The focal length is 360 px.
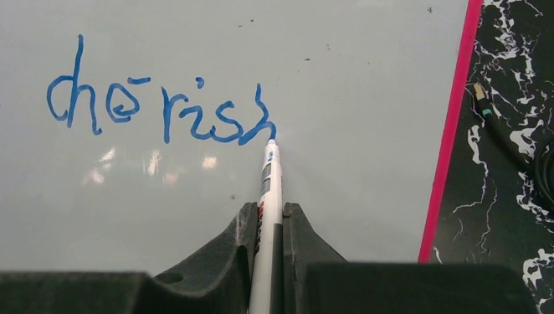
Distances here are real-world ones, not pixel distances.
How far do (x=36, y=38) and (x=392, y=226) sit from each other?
0.753 feet

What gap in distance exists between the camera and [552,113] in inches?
16.05

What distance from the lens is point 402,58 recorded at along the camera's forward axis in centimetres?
17.0

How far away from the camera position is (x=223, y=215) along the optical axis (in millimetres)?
221

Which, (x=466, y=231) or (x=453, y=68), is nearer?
(x=453, y=68)

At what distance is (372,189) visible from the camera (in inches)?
7.64

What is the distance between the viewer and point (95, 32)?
0.204 meters

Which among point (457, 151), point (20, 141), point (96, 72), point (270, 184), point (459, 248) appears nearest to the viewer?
point (270, 184)

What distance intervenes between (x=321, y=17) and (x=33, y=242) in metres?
0.253

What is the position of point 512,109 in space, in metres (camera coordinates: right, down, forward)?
(0.278, -0.056, 0.416)

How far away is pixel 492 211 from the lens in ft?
1.157

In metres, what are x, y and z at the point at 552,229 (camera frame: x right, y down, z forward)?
(0.267, 0.070, 0.336)

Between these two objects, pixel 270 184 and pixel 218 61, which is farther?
pixel 218 61

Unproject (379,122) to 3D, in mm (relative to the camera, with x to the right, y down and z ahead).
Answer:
(52, -17, 182)

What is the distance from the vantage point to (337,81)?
18.0 cm

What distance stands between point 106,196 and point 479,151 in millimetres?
368

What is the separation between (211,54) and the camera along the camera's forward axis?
0.630 ft

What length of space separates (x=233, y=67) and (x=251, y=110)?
0.079 ft

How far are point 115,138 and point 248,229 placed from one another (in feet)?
0.484

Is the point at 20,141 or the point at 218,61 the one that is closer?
the point at 218,61

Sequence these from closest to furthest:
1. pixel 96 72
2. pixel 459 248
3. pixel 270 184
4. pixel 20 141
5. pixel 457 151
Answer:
pixel 270 184 → pixel 96 72 → pixel 20 141 → pixel 459 248 → pixel 457 151

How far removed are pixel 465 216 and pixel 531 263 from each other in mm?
69

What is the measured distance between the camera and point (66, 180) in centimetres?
24.2
